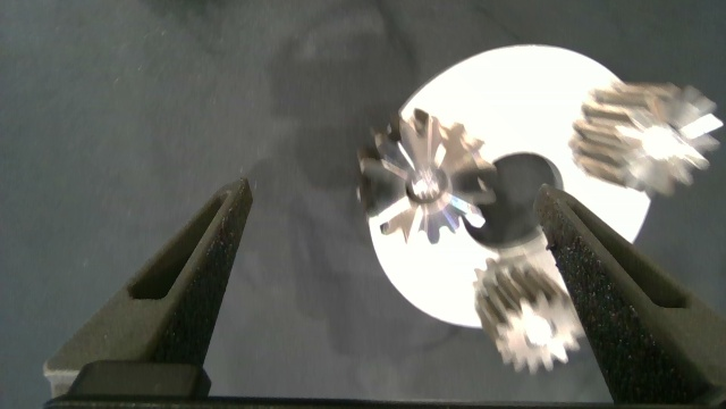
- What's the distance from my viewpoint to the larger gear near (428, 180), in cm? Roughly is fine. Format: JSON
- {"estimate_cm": 13}
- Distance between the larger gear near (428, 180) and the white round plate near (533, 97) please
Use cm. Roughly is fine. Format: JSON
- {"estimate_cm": 7}
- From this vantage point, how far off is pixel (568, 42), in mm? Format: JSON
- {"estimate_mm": 161}
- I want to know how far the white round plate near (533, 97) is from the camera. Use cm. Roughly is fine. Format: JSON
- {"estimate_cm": 16}
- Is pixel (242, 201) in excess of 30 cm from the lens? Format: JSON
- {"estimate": false}
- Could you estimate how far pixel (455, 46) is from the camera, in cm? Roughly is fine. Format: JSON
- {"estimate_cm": 16}
